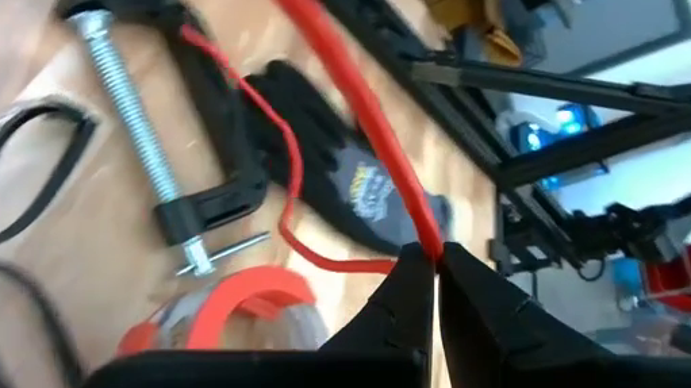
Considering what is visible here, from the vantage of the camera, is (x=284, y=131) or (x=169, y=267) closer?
(x=169, y=267)

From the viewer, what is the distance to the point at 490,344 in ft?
0.196

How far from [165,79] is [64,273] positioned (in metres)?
0.125

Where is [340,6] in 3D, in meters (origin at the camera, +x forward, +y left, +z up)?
(0.407, 0.004, 0.176)

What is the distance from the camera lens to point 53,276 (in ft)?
0.668

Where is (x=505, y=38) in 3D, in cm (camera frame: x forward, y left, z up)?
(111.0, -42.1, 41.0)

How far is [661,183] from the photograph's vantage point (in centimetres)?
278.5

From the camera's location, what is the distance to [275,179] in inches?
11.80

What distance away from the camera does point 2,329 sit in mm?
187

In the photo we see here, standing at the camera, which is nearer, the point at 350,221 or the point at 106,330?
the point at 106,330

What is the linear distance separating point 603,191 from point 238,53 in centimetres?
326.2

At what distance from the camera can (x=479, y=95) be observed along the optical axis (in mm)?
568

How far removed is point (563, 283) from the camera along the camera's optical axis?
2.843 m

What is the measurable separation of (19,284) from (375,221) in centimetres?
22.7

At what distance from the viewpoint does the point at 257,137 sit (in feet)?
0.959

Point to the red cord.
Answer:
(353, 100)

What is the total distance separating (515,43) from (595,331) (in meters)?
2.689

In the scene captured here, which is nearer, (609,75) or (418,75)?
(418,75)
